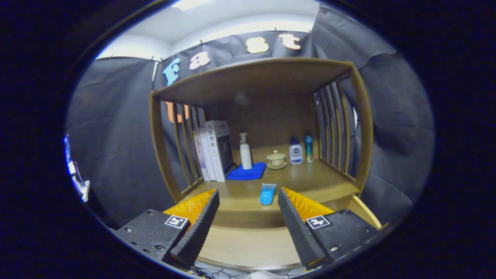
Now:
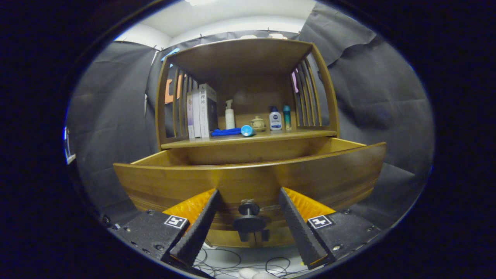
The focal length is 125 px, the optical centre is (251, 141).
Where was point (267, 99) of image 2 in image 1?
[286, 127]
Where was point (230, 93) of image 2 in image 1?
[244, 122]
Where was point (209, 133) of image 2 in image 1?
[225, 177]
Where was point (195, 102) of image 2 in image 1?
[204, 144]
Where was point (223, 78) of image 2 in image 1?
[233, 102]
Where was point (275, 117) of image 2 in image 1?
[295, 151]
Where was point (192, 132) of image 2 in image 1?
[206, 175]
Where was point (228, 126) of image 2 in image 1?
[244, 163]
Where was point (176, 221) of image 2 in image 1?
on the gripper
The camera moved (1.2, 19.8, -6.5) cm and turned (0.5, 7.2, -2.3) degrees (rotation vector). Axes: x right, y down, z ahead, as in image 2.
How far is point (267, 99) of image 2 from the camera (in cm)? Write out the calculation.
Match in image 1: (286, 127)
Lens distortion: too large to triangulate
Estimated depth ≈ 62.2 cm
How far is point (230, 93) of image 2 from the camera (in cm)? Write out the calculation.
Match in image 1: (244, 122)
Lens distortion: too large to triangulate
Estimated depth ≈ 61.5 cm
